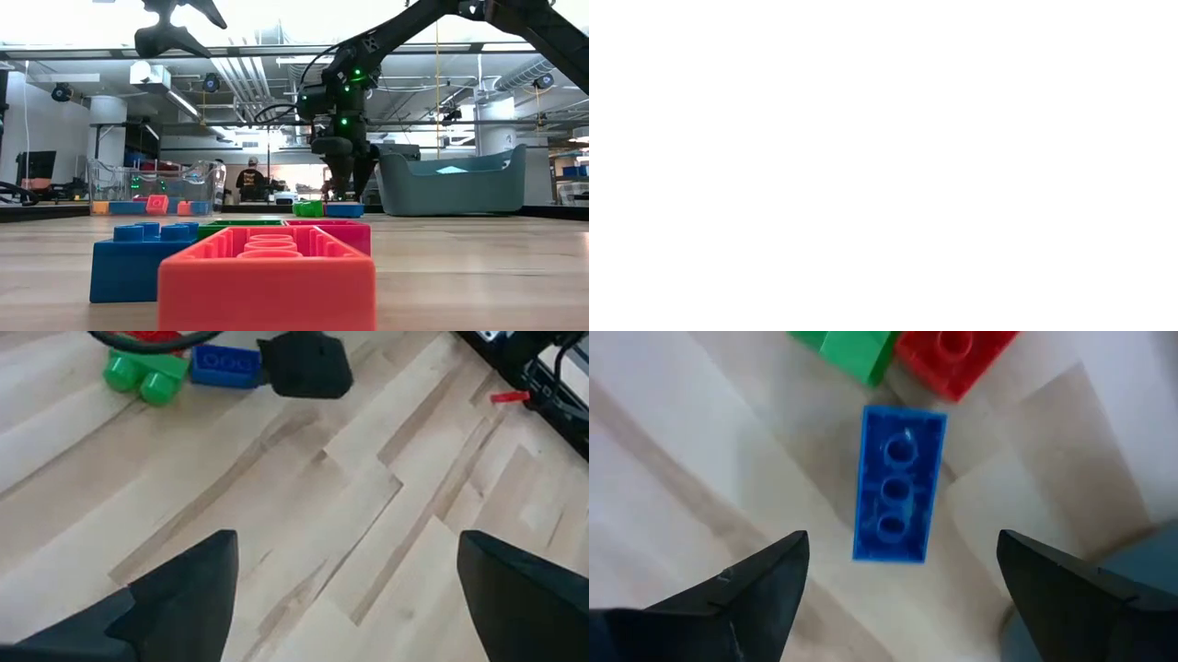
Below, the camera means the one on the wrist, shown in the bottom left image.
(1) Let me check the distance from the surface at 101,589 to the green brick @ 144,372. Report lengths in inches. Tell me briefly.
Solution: Straight line: 7.1 in.
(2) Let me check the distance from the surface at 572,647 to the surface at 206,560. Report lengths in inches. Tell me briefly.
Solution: Straight line: 2.5 in.
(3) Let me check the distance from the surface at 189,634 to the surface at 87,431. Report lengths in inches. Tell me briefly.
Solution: Straight line: 13.4 in.
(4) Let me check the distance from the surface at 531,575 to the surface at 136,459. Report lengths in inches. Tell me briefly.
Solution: Straight line: 13.8 in.
